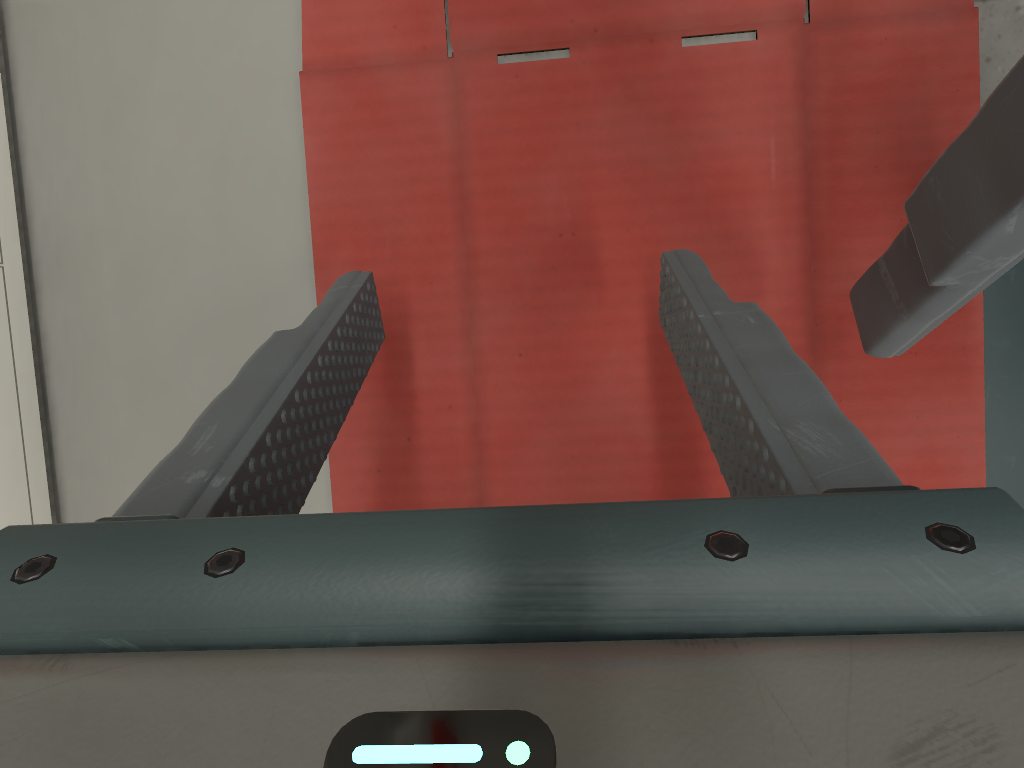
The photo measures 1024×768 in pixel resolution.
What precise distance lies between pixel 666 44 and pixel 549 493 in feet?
0.586

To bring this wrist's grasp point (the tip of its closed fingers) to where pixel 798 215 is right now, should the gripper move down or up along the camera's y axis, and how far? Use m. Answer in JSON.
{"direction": "up", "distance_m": 0.035}

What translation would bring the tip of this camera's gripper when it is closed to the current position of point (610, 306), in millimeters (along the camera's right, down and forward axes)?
(37, -2, 42)

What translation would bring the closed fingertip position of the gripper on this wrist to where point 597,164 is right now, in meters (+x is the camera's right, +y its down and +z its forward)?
(0.031, -0.056, 0.039)

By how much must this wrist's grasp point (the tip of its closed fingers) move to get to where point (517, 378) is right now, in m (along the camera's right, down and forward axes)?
(0.000, 0.026, 0.047)

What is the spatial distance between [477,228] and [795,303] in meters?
0.126

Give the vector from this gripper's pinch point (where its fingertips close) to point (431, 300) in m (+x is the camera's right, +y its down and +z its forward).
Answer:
(-0.034, -0.005, 0.047)

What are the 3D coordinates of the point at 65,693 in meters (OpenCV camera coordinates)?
(-0.043, 0.030, 0.061)

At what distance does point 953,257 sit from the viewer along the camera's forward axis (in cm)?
14.3

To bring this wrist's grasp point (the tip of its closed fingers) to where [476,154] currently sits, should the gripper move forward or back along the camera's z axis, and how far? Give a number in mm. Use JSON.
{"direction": "forward", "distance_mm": 42}

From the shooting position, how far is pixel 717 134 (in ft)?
0.793

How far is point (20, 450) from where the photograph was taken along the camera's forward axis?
25.9cm

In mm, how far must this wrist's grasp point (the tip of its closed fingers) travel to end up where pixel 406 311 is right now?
65

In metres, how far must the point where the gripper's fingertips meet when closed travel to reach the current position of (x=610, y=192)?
0.070

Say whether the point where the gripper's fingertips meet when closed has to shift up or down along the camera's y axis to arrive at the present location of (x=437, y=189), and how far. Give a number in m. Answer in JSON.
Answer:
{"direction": "up", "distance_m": 0.048}

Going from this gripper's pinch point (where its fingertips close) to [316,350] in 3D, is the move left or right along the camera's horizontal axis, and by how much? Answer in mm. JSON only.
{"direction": "left", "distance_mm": 49}

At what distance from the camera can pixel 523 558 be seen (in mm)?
72

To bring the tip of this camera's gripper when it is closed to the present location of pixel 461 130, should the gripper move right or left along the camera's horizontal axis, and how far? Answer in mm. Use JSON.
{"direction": "left", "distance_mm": 22}

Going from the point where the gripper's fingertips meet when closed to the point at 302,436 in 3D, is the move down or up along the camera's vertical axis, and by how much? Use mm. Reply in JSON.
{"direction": "down", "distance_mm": 40}

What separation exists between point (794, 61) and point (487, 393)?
17.1 cm
